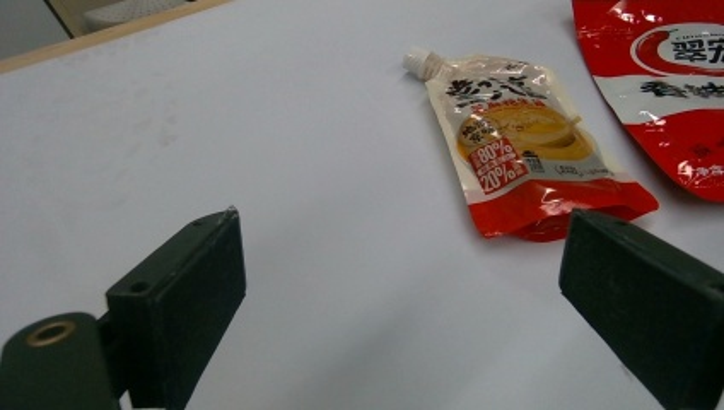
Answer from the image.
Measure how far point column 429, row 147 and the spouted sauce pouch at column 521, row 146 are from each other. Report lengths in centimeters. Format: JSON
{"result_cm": 5.5}

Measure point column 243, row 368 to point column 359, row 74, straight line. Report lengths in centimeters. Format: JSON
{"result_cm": 21.8}

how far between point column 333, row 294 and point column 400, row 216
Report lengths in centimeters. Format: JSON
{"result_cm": 5.5}

